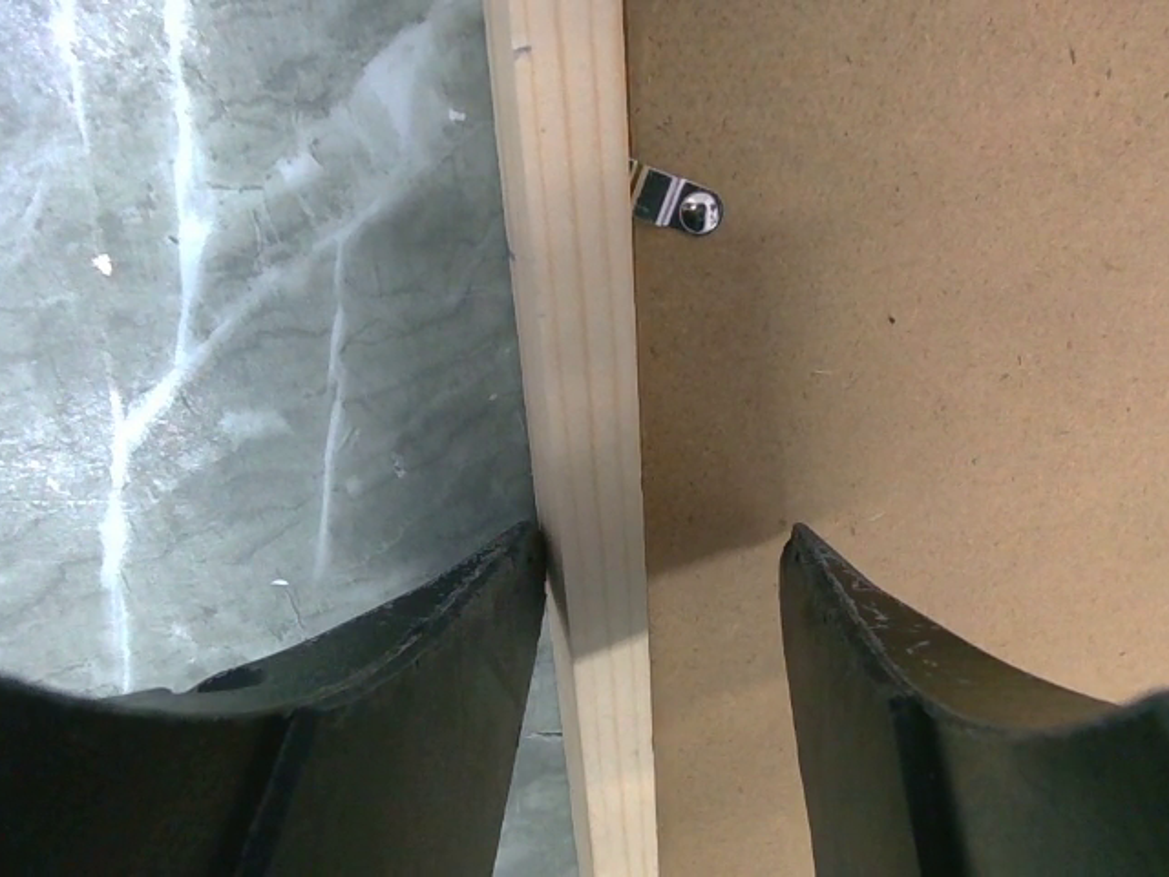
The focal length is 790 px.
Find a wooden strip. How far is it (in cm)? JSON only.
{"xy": [554, 41], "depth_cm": 10.3}
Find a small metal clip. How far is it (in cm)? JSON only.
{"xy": [673, 201], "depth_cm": 12.6}
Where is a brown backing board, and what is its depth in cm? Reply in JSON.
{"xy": [1049, 338], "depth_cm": 16.6}
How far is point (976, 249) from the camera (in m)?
0.15
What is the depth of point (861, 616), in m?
0.10
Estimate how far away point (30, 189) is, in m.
0.10
